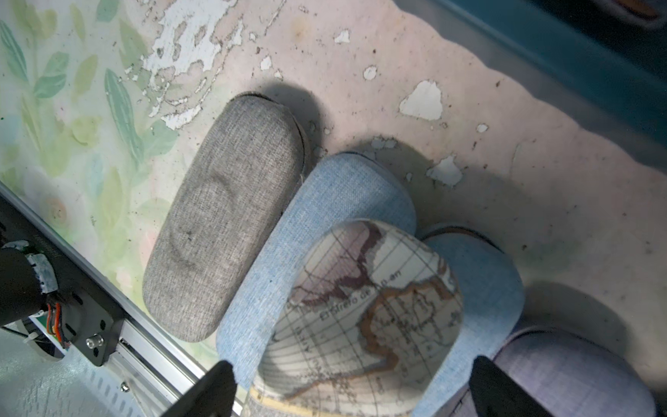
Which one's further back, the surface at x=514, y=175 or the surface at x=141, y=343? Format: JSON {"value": "surface at x=141, y=343"}
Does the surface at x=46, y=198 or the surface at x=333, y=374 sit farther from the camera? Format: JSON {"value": "surface at x=46, y=198"}
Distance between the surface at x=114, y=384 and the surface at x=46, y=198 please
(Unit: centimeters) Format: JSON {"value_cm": 18}
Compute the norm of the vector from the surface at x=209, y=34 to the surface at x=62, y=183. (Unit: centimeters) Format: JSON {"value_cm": 20}
